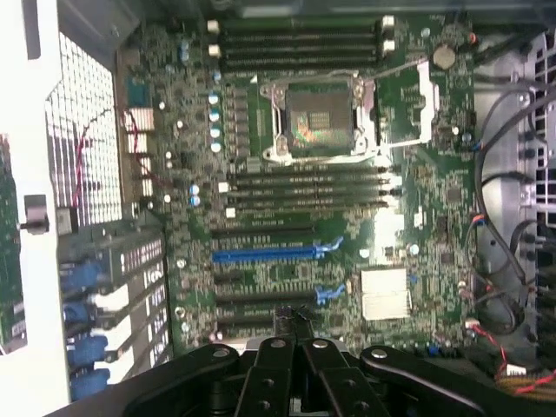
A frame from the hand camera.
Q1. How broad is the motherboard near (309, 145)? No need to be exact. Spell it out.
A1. Twenty-nine centimetres.

